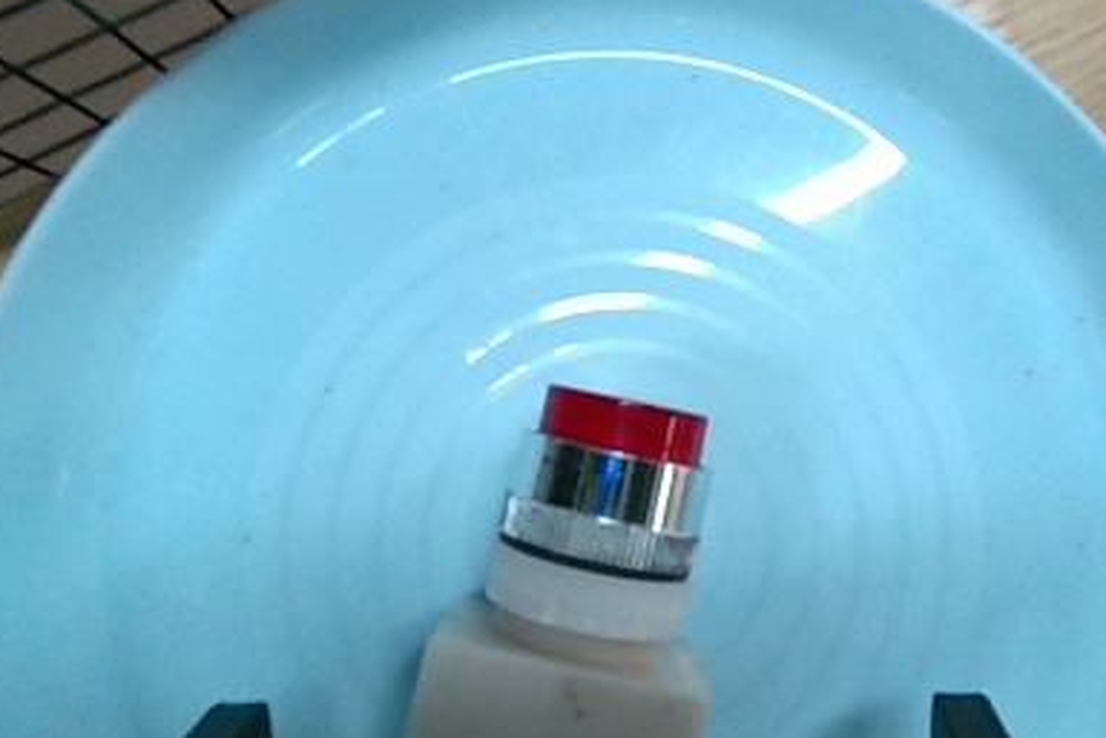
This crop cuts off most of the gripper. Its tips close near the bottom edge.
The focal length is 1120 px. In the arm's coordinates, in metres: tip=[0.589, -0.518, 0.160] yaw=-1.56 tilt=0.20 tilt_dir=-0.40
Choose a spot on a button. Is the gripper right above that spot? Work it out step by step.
Button: at (584, 650)
Where the gripper would land: (608, 723)
Gap right in the picture ≈ -0.004 m
Gap up in the picture ≈ 0.011 m
Picture right, in the arm's axes = (cos(yaw), sin(yaw)) = (cos(-1.56), sin(-1.56)) = (0.011, -1.000)
Picture up, in the arm's axes = (-sin(yaw), cos(yaw)) = (1.000, 0.011)
Move = gap right × picture right + gap up × picture up = -0.004 × (0.011, -1.000) + 0.011 × (1.000, 0.011) = (0.011, 0.004) m
New position = tip + move = (0.589, -0.518) + (0.011, 0.004) = (0.600, -0.514) m
Length of the move = √(0.011² + 0.004²) = 0.012 m
Lined up (within 0.02 m)? 0.012 < 0.02, so yes
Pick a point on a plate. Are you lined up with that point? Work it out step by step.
Plate: at (153, 463)
Where the gripper would land: (608, 723)
Gap right in the picture ≈ -0.070 m
Gap up in the picture ≈ 0.039 m
Picture right, in the arm's axes = (cos(yaw), sin(yaw)) = (cos(-1.56), sin(-1.56)) = (0.011, -1.000)
Picture up, in the arm's axes = (-sin(yaw), cos(yaw)) = (1.000, 0.011)
Move = gap right × picture right + gap up × picture up = -0.070 × (0.011, -1.000) + 0.039 × (1.000, 0.011) = (0.038, 0.070) m
New position = tip + move = (0.589, -0.518) + (0.038, 0.070) = (0.627, -0.448) m
Length of the move = √(0.038² + 0.070²) = 0.080 m
Lined up (within 0.02 m)? 0.080 ≥ 0.02, so no
